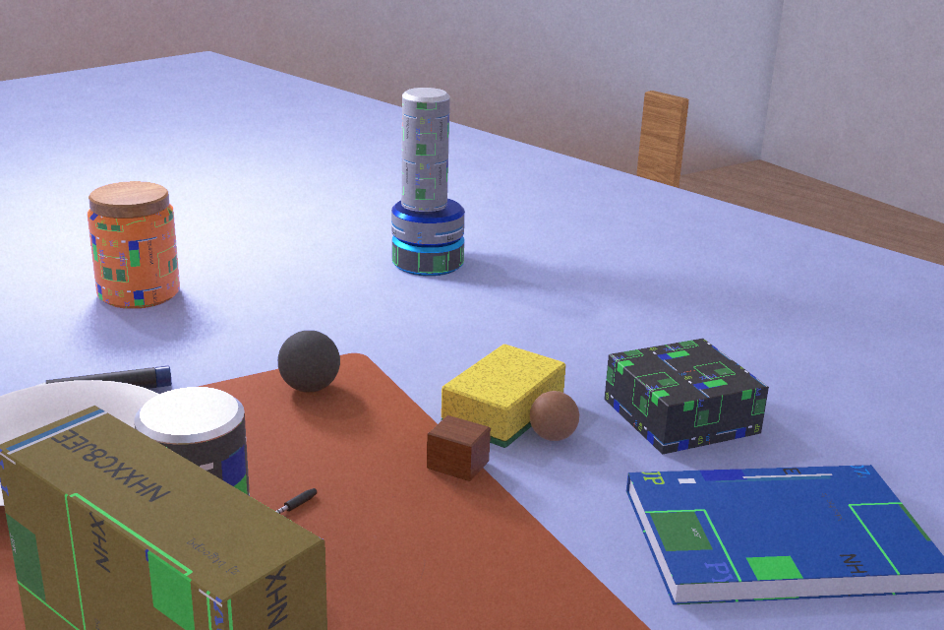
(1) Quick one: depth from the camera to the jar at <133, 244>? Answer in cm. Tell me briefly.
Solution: Approximately 113.2 centimetres.
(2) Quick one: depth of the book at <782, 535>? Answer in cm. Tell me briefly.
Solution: Approximately 80.9 centimetres.
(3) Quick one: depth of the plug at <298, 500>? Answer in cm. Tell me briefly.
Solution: Approximately 84.8 centimetres.
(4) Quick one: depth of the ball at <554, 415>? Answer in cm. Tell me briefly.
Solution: Approximately 92.8 centimetres.
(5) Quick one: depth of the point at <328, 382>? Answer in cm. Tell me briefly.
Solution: Approximately 100.2 centimetres.
